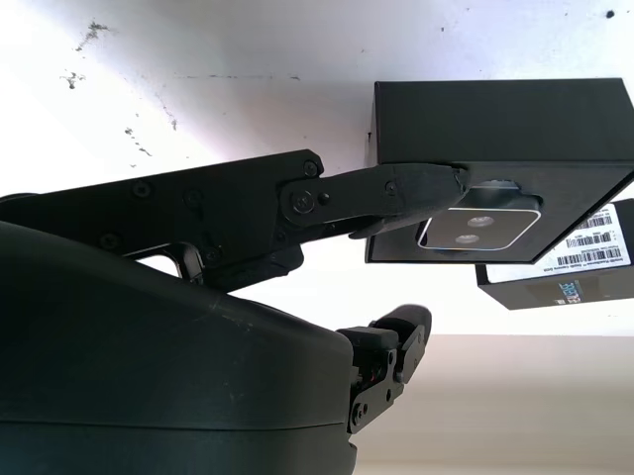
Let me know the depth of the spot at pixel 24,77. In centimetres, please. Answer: Roughly 14.4 cm.
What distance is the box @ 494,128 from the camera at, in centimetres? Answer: Roughly 13.1 cm.
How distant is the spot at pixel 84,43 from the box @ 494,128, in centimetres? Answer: Roughly 14.1 cm.
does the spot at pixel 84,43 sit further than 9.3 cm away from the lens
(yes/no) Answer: Yes.
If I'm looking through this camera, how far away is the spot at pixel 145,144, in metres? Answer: Roughly 0.178 m.
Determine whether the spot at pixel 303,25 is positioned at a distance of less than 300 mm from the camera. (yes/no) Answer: Yes.
